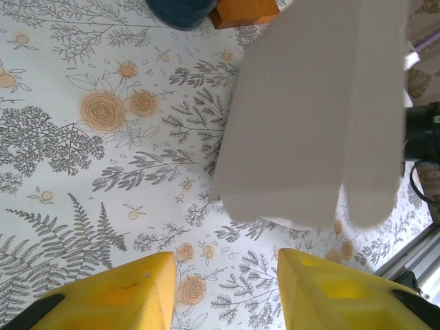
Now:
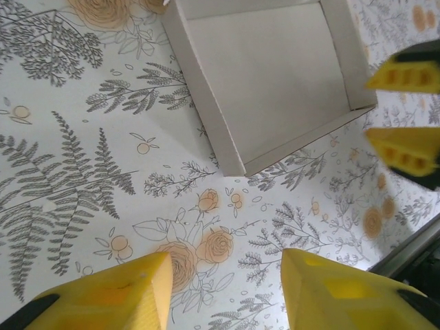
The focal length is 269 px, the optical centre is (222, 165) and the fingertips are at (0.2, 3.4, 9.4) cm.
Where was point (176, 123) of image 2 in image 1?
[158, 194]
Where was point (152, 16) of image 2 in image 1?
[140, 118]
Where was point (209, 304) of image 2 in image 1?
out of view
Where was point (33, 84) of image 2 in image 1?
[56, 176]
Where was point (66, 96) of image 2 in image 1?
[78, 181]
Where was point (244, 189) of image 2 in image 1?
[214, 241]
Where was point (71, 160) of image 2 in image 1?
[80, 228]
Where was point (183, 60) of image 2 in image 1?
[163, 146]
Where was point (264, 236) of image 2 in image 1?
[232, 280]
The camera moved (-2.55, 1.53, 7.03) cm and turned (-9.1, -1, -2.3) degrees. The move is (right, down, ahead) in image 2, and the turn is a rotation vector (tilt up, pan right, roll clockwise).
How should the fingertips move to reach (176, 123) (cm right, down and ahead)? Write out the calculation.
Same point in image 1: (158, 194)
Lens distortion: small
Corrected for the turn = (158, 194) rotated by (9.1, 1, 2.3) degrees = (163, 149)
Shift in y = 149 - 123 = 26 px
Pixels from centre = 149 - 165 = -16 px
Depth = (focal length * move down - pixels from centre * move ahead) / shift = (269 * 1.53 - (-16) * 7.03) / 26 = (411.57 - (-112.48)) / 26 = 524.05 / 26 = 20.2 cm
Right of the camera = (x - centre x) * depth / focal length = (176 - 222) * 20.2 / 269 = -3.5 cm
Down from the camera = (y - centre y) * depth / focal length = (123 - 165) * 20.2 / 269 = -3.2 cm
Offset = (right, down, depth) - fingertips = (-3.5, -3.2, 20.2) - (0.2, 3.4, 9.4) = (-3.7, -6.6, 10.8) cm
Is that point where the fingertips would close? no
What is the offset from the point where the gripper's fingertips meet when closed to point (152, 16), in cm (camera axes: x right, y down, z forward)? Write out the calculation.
Same point in image 1: (140, 118)
Lens distortion: small
Corrected for the turn = (140, 118) rotated by (9.1, 1, 2.3) degrees = (145, 69)
Shift in y = 69 - 16 = 53 px
Pixels from centre = 69 - 165 = -96 px
Depth = (focal length * move down - pixels from centre * move ahead) / shift = (269 * 1.53 - (-96) * 7.03) / 53 = (411.57 - (-674.88)) / 53 = 1086.45 / 53 = 20.5 cm
Right of the camera ~ -5.4 cm
Down from the camera ~ -11.5 cm
Offset = (right, down, depth) - fingertips = (-5.4, -11.5, 20.5) - (0.2, 3.4, 9.4) = (-5.6, -14.9, 11.1) cm
Is that point where the fingertips would close? no
